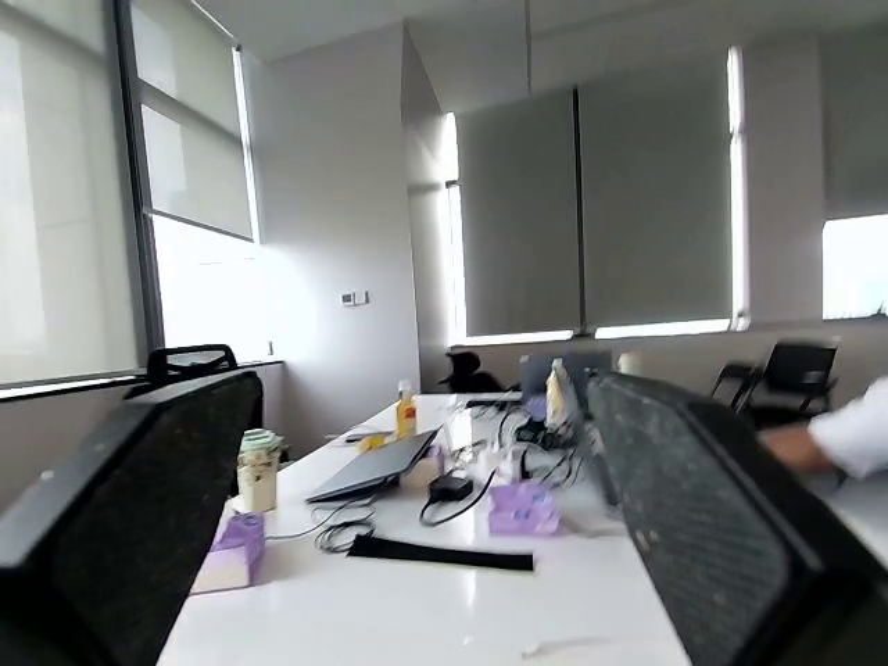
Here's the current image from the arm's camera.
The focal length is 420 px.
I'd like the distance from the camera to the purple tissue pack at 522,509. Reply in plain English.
The purple tissue pack at 522,509 sits about 70.2 cm away.
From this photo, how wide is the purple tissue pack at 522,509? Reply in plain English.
Approximately 10.4 cm.
